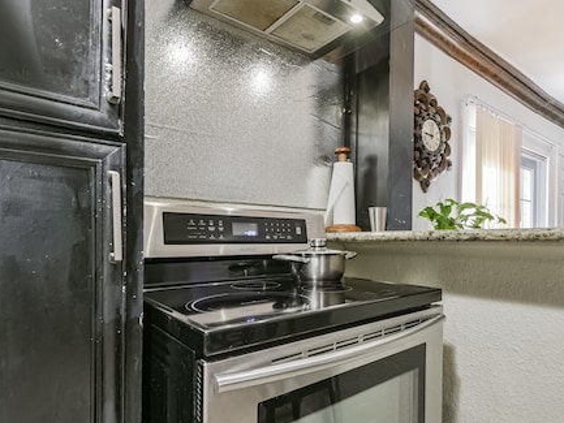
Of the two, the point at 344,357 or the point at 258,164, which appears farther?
the point at 258,164

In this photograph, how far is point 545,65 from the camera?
250 centimetres

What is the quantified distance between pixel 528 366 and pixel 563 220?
3438 mm

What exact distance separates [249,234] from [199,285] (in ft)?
0.72

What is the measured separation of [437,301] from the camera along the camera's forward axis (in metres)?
0.95

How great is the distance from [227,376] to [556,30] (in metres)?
2.69

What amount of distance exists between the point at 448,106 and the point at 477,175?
517mm

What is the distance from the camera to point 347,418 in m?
0.75

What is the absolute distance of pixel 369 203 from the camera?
1.54m

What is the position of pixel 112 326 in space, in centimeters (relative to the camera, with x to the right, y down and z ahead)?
(-30, 21, 69)

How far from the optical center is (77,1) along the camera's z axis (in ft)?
2.28

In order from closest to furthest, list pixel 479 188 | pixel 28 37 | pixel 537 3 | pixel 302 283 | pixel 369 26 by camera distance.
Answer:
pixel 28 37
pixel 302 283
pixel 369 26
pixel 537 3
pixel 479 188

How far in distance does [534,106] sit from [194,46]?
3.02 m

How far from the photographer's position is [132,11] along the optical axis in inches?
29.9

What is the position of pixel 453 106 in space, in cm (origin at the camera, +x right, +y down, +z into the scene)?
(110, -67, 222)

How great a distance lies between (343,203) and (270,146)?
0.37m

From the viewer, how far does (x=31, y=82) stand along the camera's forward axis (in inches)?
25.6

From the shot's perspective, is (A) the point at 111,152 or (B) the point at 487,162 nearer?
(A) the point at 111,152

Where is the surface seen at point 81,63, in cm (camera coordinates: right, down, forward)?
(-33, -25, 69)

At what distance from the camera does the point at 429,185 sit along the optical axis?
196 cm

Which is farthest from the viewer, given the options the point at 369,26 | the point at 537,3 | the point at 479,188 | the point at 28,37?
the point at 479,188

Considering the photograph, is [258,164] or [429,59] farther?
[429,59]

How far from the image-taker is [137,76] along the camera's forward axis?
2.50ft
